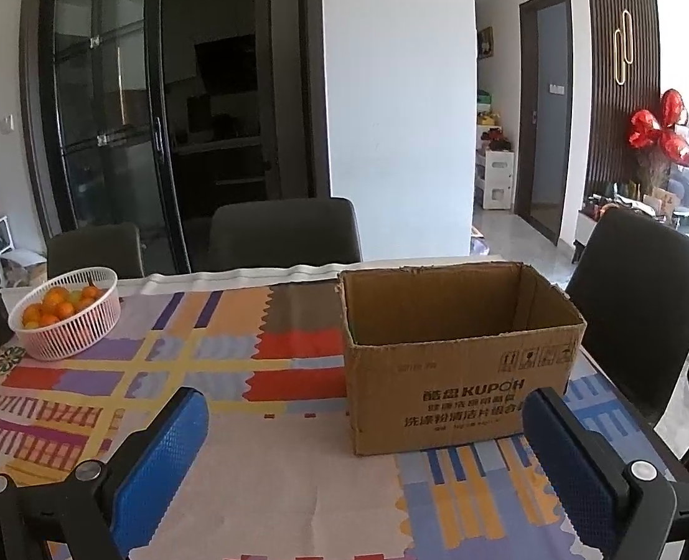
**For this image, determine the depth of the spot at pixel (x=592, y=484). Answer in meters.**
0.062 m

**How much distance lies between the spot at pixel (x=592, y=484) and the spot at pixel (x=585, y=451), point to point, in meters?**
0.009 m

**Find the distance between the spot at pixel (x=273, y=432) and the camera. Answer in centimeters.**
42.1 cm

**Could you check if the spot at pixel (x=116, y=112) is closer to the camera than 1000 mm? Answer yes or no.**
No

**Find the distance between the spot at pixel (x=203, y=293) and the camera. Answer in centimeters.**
74.7 cm

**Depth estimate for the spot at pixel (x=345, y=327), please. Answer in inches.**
13.3 in

